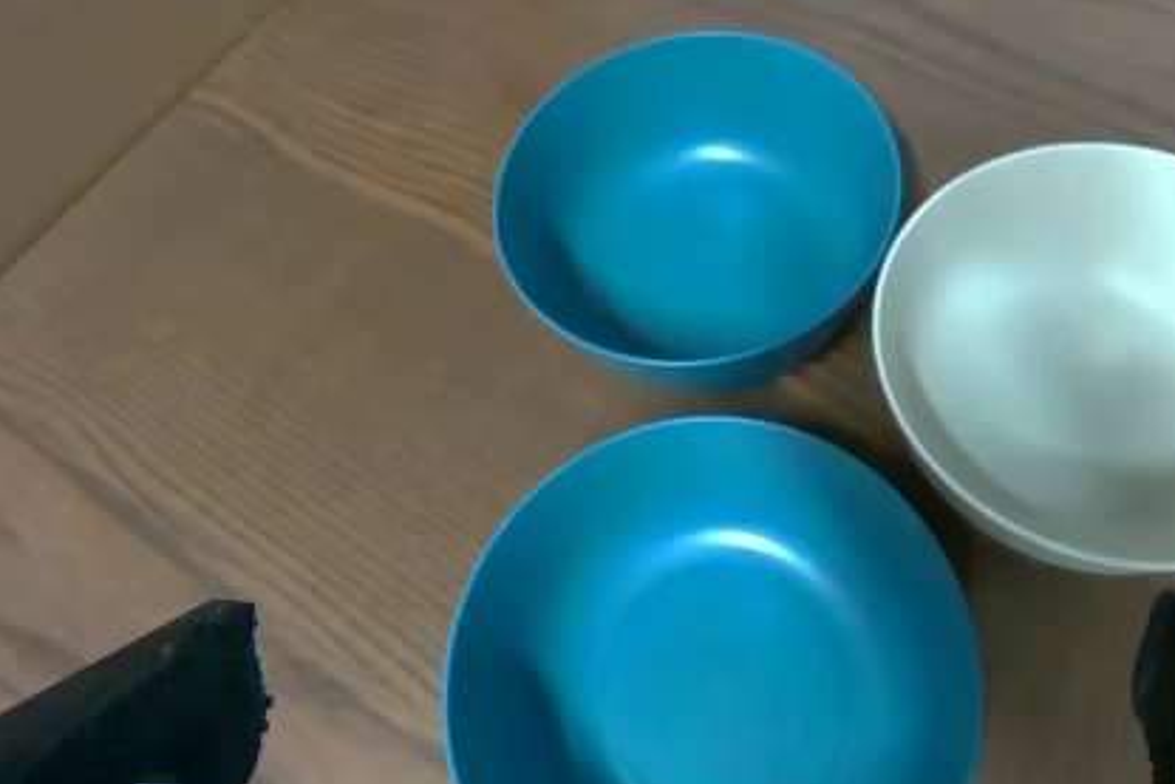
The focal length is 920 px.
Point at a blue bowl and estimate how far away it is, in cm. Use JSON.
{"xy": [714, 675], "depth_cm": 33.9}
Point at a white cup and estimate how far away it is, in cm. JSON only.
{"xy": [1131, 366], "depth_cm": 38.2}
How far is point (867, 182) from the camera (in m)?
0.402
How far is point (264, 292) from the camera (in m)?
0.458
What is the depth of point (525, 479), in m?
0.393
